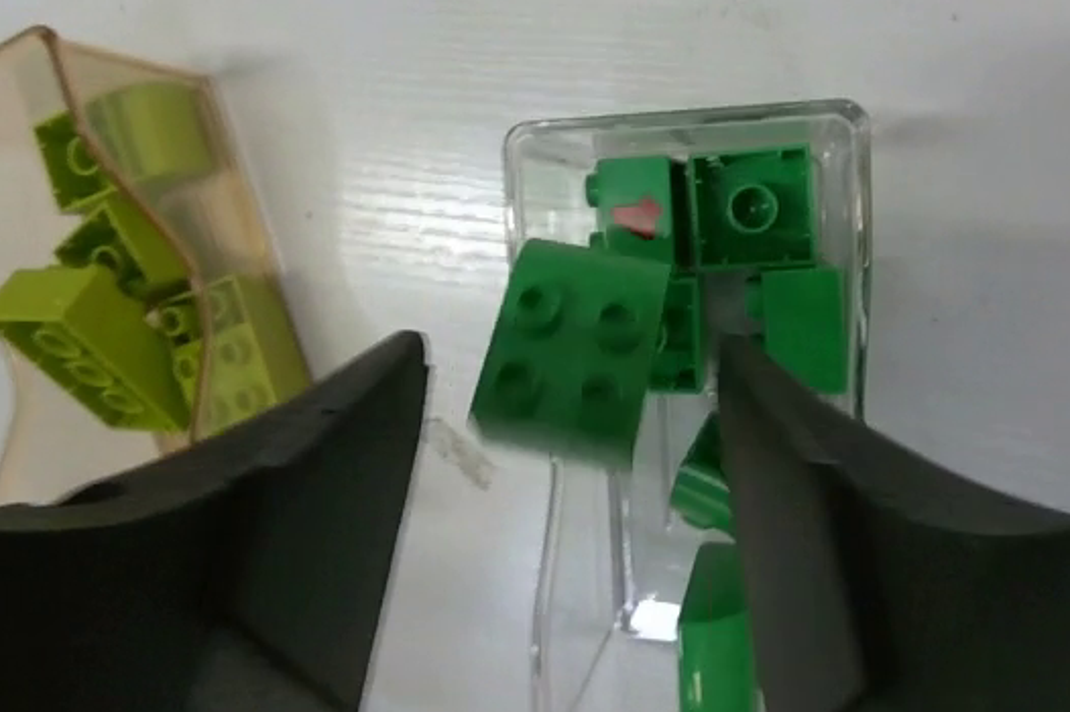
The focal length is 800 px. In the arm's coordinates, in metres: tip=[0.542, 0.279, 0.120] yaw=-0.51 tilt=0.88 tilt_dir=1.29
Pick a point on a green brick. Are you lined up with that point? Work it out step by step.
Green brick: at (574, 338)
Where the gripper would land if lowered straight down: (568, 353)
Error right in the picture ~ 0.006 m
Error up in the picture ~ 0.006 m
Picture right, in the arm's axes = (cos(yaw), sin(yaw)) = (cos(-0.51), sin(-0.51)) = (0.873, -0.488)
Picture up, in the arm's axes = (-sin(yaw), cos(yaw)) = (0.488, 0.873)
Move = error right * picture right + error up * picture up = 0.006 * (0.873, -0.488) + 0.006 * (0.488, 0.873) = (0.008, 0.002) m
New position = tip + move = (0.542, 0.279) + (0.008, 0.002) = (0.550, 0.281) m
Length of the move = sqrt(0.008**2 + 0.002**2) = 0.008 m
Lined up (within 0.02 m)? 0.008 < 0.02, so yes
